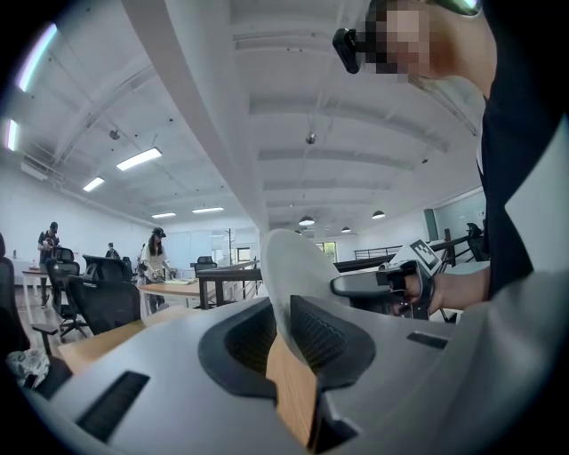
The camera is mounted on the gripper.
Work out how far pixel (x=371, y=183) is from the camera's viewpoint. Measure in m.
around 4.911 meters
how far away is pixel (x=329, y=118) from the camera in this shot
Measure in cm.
around 229.0 centimeters
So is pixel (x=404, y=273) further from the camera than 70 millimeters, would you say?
yep
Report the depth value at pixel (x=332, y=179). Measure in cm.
around 465.5 centimeters
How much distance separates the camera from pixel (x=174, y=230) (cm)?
around 527.7 centimeters
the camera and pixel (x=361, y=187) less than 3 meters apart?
nope
